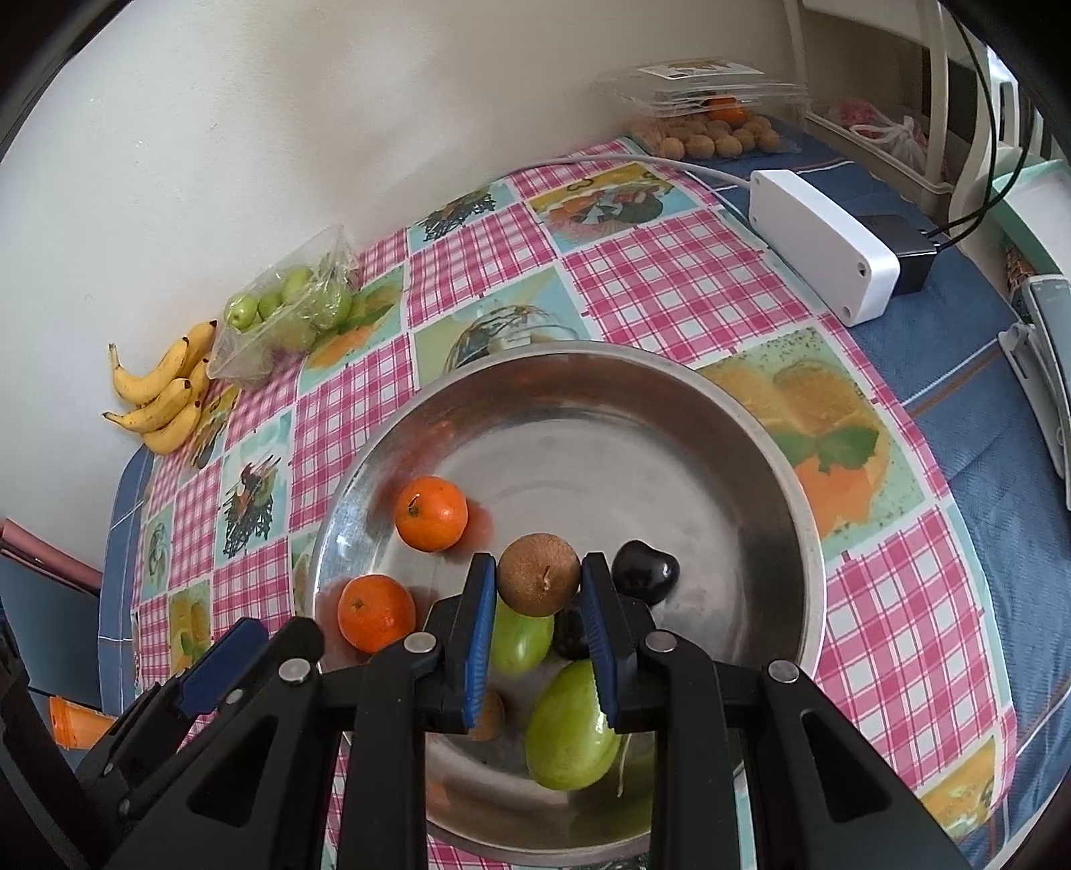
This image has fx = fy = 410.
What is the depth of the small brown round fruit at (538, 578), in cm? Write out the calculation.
Actual size ~ 2.5 cm
Edges: (538, 533), (538, 616)
Size in pixels = 616 - 533 = 83 px
Depth = focal length * actual size / size in pixels = 410 * 2.5 / 83 = 12.3 cm
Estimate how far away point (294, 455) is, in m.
0.289
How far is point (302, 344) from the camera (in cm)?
33.2
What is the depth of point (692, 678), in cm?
6.3
